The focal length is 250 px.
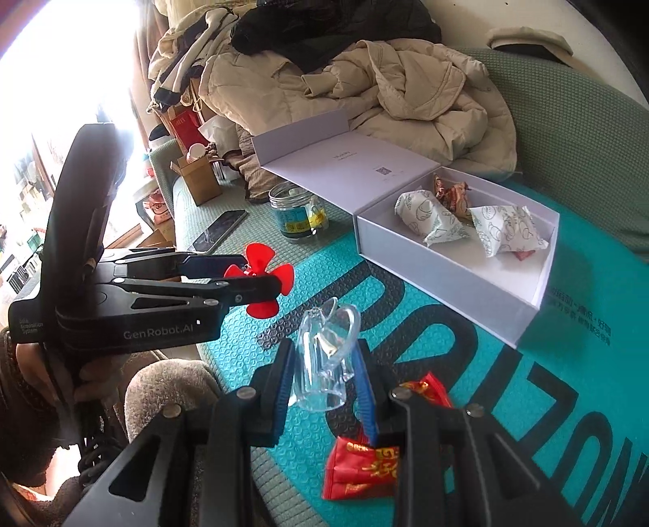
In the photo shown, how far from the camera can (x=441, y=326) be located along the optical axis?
230mm

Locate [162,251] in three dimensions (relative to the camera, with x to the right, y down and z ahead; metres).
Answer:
(-0.128, -0.024, 0.170)

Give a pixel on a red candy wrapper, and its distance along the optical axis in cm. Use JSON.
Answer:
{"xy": [365, 466], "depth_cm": 13.8}

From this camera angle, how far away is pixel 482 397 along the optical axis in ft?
0.554

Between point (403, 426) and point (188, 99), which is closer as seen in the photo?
point (403, 426)

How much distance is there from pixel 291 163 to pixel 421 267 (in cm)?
28.3

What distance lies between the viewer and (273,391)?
0.267 ft

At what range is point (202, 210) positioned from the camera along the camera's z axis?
590 millimetres

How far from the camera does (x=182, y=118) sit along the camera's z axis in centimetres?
76.7

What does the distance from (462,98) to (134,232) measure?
2453 mm

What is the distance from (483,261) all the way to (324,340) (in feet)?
0.837

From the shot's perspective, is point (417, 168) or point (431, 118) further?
point (431, 118)

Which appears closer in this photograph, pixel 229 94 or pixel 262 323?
pixel 262 323

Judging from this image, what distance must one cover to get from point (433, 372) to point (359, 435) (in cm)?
8.7

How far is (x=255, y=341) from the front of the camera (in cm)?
26.0

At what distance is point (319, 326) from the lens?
14.0 centimetres

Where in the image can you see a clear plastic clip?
(327, 357)

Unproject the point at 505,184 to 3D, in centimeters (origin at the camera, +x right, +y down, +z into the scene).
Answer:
(39.6, -20.8, 40.1)

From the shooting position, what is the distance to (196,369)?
231 millimetres
